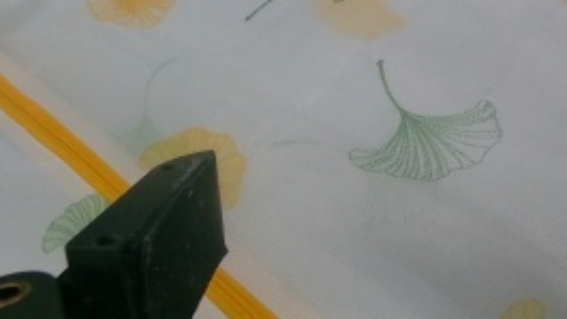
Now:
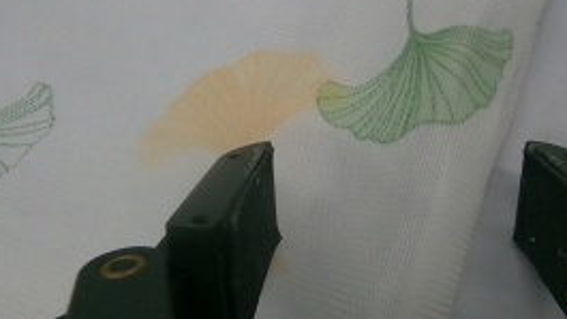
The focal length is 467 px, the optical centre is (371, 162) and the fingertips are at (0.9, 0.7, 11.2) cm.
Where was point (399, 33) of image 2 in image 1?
out of view
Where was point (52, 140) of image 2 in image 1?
[504, 147]
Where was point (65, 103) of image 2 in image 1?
[508, 121]
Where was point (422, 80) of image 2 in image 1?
out of view
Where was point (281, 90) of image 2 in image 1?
out of view
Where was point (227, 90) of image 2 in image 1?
out of view
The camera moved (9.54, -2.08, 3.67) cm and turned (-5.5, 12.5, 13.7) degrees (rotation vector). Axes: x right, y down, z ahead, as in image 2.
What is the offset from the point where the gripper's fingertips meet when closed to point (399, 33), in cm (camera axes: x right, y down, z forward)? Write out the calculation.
Same point in image 1: out of view, so can't triangulate
Depth by eye ≈ 12.7 cm
Right of the camera = (x - centre x) * depth / focal length = (399 - 371) * 12.7 / 467 = 0.8 cm
Down from the camera = (y - centre y) * depth / focal length = (33 - 162) * 12.7 / 467 = -3.5 cm
From the fingertips = (right, down, depth) - fingertips = (0.8, -3.5, 12.7) - (0.9, 0.7, 11.2) = (-0.1, -4.2, 1.5) cm
Would closing now pinch that exact spot? no
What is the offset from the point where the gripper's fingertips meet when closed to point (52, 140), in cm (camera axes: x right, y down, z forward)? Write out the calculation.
Same point in image 1: (504, 147)
Lens distortion: small
With the camera's turn undone = (504, 147) rotated by (5.5, -12.5, -13.7) degrees = (388, 85)
Disparity in x = 388 - 52 = 336 px
Pixels from centre = 388 - 371 = 17 px
Depth = (focal length * move right - pixels from centre * move ahead) / disparity = (467 * 9.54 - 17 * 3.67) / 336 = (4455.18 - 62.39) / 336 = 4392.79 / 336 = 13.1 cm
Right of the camera = (x - centre x) * depth / focal length = (52 - 371) * 13.1 / 467 = -8.9 cm
Down from the camera = (y - centre y) * depth / focal length = (140 - 162) * 13.1 / 467 = -0.6 cm
From the fingertips = (right, down, depth) - fingertips = (-8.9, -0.6, 13.1) - (0.9, 0.7, 11.2) = (-9.8, -1.3, 1.9) cm
Would closing now pinch that exact spot? no
